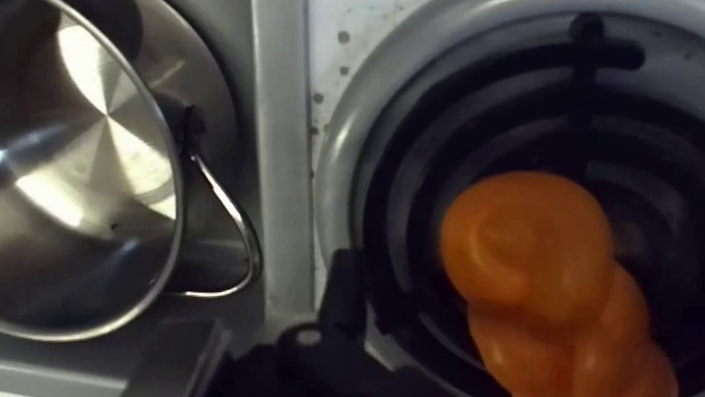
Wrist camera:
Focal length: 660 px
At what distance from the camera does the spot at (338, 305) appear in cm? 12.9 centimetres
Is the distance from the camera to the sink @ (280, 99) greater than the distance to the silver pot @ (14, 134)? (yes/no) No
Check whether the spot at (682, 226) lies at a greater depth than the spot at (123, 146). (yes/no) No
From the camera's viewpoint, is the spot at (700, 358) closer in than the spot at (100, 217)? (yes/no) Yes
